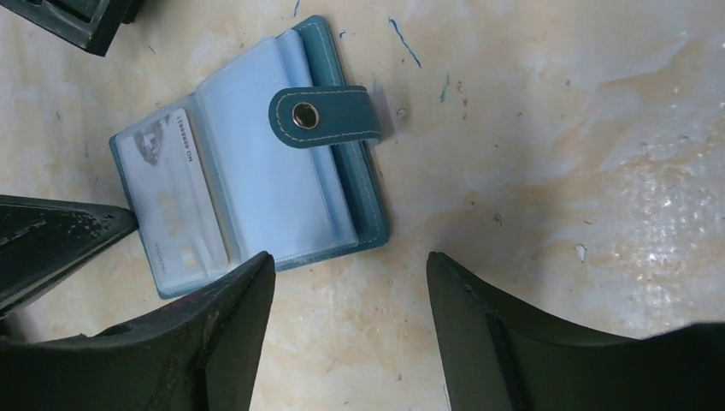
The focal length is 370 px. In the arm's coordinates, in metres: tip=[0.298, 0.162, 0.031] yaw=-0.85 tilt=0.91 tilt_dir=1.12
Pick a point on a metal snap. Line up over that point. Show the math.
Metal snap: pixel (305, 116)
Spot straight below the gripper: (365, 254)
Gap right in the image ≈ -0.005 m
Gap up in the image ≈ 0.054 m
Image right, in the arm's axes = (cos(yaw), sin(yaw)) = (cos(-0.85), sin(-0.85)) = (0.660, -0.751)
Image up, in the arm's axes = (-sin(yaw), cos(yaw)) = (0.751, 0.660)
Move = gap right × image right + gap up × image up = -0.005 × (0.660, -0.751) + 0.054 × (0.751, 0.660) = (0.037, 0.039) m
Target = tip + move = (0.298, 0.162) + (0.037, 0.039) = (0.335, 0.201) m
Length of the move = √(0.037² + 0.039²) = 0.054 m
Lined up already (within 0.02 m)? 0.054 ≥ 0.02, so no
